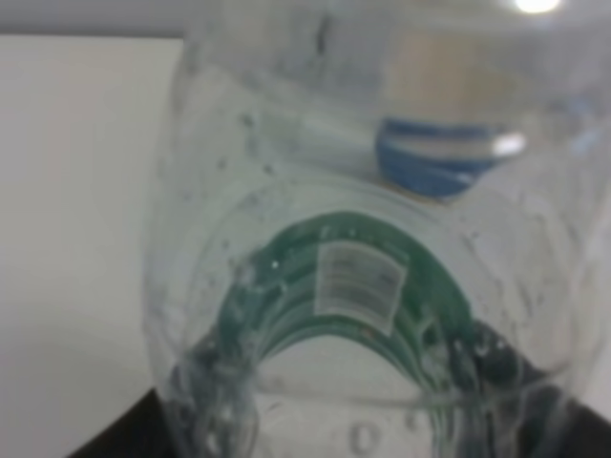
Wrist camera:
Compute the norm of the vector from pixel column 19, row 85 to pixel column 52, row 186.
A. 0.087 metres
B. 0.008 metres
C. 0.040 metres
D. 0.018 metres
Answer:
A.
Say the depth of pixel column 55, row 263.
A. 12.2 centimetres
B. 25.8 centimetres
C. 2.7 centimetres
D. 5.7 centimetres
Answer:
B.
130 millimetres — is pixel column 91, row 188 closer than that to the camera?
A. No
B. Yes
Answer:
A.
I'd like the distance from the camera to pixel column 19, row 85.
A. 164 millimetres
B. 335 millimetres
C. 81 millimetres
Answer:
B.
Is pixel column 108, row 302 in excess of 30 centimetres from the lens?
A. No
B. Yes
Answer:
A.
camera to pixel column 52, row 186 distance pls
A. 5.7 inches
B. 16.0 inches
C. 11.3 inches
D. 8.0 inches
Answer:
C.
